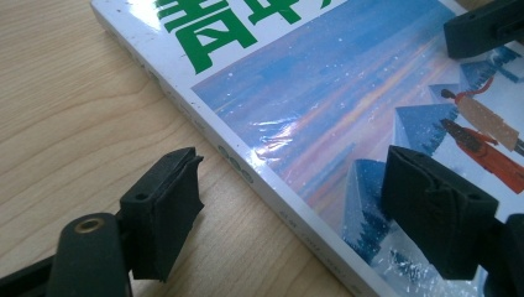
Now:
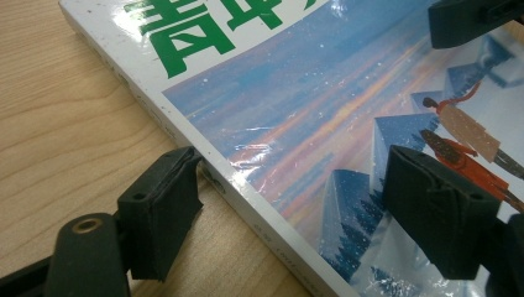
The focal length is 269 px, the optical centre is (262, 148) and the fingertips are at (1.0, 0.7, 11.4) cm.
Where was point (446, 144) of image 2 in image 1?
[467, 133]
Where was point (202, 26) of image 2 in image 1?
[224, 21]
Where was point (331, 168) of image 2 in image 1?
[353, 158]
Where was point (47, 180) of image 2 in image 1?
[93, 171]
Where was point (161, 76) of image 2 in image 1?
[189, 72]
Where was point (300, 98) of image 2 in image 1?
[322, 89]
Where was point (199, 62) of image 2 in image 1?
[224, 57]
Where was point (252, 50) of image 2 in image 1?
[273, 44]
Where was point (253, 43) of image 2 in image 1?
[274, 37]
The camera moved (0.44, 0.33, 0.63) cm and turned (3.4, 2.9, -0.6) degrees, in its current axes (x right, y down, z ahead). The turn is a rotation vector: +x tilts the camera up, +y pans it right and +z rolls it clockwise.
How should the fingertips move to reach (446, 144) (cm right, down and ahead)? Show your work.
In image 1: (467, 133)
Lens distortion: small
Without the rotation = (467, 133) rotated by (-3.4, -2.9, 0.6) degrees = (446, 151)
Disparity in y = 151 − 144 = 7 px, too small to triangulate
Depth by eye ≈ 11.4 cm
Right of the camera = (x − centre x) × depth / focal length = (446 − 262) × 11.4 / 269 = 7.8 cm
Down from the camera = (y − centre y) × depth / focal length = (144 − 148) × 11.4 / 269 = -0.2 cm
From the fingertips = (right, down, depth) − fingertips = (7.8, -0.2, 11.4) − (1.0, 0.7, 11.4) = (6.8, -0.9, 0.0) cm
Is that point where the fingertips would close? no
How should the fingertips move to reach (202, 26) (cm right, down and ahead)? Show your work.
In image 1: (224, 21)
Lens distortion: small
Without the rotation = (224, 21) rotated by (-3.4, -2.9, 0.6) degrees = (212, 39)
Disparity in y = 39 − 26 = 13 px
Pixels from centre = 39 − 148 = -109 px
Depth = (focal length × move down − pixels from centre × move ahead) / disparity = (269 × 0.33 − (-109) × 0.63) / 13 = (88.77 − (-68.67)) / 13 = 157.44 / 13 = 12.1 cm
Right of the camera = (x − centre x) × depth / focal length = (202 − 262) × 12.1 / 269 = -2.7 cm
Down from the camera = (y − centre y) × depth / focal length = (26 − 148) × 12.1 / 269 = -5.5 cm
From the fingertips = (right, down, depth) − fingertips = (-2.7, -5.5, 12.1) − (1.0, 0.7, 11.4) = (-3.7, -6.2, 0.7) cm
Is that point where the fingertips would close? no
